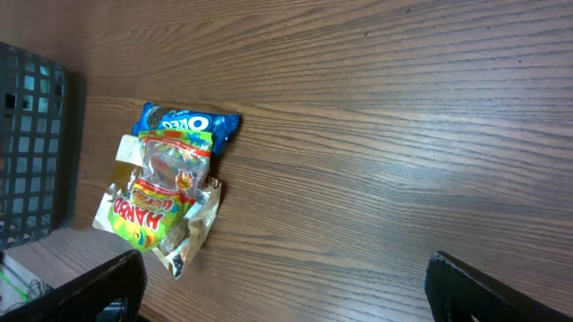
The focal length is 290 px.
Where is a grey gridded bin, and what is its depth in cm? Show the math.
Position in the image: (42, 98)
Edges: (42, 57), (42, 237)
Apparent size = 237 − 57 = 180 px
Physical size ≈ 34.0 cm
Depth = focal length × physical size / apparent size = 290 × 34.0 / 180 = 54.8 cm
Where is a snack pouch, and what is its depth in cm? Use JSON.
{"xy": [159, 119], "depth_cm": 42.3}
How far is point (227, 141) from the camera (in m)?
0.408
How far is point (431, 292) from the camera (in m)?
0.091
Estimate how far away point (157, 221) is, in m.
0.338
